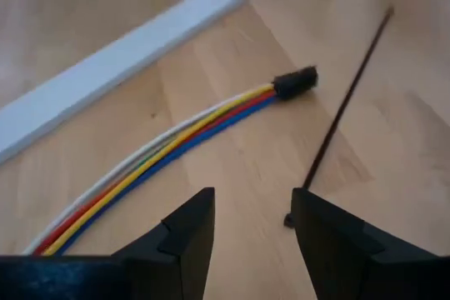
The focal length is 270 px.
**Question:** Euclidean distance, fingertips → the ziptie located at (343,108)?
**Answer:** Measured at the fingertips, my distance to the ziptie located at (343,108) is 15.9 cm.

